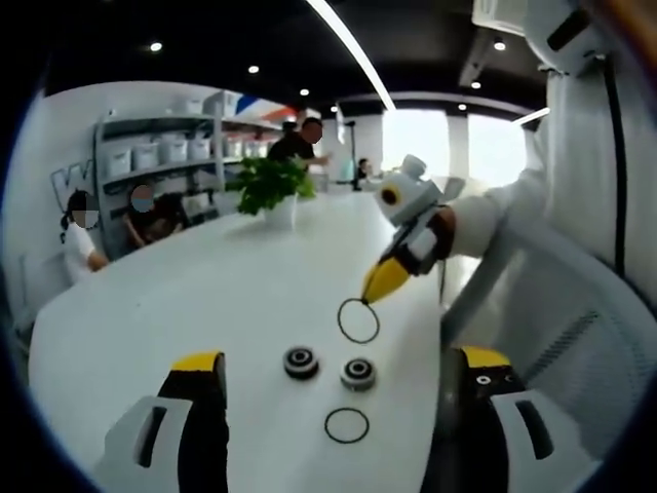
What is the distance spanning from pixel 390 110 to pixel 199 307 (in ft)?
17.490

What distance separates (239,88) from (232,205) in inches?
103.88

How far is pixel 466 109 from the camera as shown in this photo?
3.492 meters

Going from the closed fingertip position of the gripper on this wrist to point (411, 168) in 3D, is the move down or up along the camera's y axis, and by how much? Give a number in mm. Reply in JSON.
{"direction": "up", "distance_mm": 161}

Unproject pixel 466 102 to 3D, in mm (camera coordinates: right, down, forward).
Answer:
(2763, -3166, 3174)

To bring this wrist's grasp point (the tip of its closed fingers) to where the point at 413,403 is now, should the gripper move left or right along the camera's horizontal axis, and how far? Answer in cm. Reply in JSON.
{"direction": "right", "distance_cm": 7.9}

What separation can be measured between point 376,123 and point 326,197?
4025mm

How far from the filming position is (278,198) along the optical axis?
78.2 centimetres

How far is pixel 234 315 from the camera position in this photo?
338 millimetres

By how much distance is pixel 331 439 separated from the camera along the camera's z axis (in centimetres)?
15.1

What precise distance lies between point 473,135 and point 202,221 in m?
5.373

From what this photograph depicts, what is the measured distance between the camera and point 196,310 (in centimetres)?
34.5

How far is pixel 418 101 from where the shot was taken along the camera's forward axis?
3.886m

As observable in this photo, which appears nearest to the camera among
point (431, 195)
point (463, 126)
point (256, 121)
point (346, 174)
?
point (431, 195)

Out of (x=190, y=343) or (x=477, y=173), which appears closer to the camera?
(x=190, y=343)

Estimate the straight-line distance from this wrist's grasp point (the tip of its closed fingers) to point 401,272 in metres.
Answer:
0.113

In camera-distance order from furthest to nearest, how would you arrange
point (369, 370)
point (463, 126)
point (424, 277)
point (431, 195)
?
point (463, 126) > point (424, 277) > point (431, 195) > point (369, 370)

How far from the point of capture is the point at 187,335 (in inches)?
11.00

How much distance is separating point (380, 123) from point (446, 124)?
1.561 m

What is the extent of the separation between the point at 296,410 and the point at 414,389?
131 millimetres

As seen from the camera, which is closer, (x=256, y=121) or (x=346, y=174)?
(x=346, y=174)

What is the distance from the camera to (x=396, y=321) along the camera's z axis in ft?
1.036

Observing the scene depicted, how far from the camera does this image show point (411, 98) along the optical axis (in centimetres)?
362.0

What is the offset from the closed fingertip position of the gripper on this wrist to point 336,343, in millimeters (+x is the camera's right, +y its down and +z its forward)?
(-3, 66, 165)

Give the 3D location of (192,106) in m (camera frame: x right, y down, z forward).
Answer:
(-1.506, -1.534, 1.538)

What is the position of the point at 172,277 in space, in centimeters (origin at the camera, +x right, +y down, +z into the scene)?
(-44.2, 7.0, 47.1)

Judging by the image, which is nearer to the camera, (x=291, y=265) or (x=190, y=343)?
(x=190, y=343)
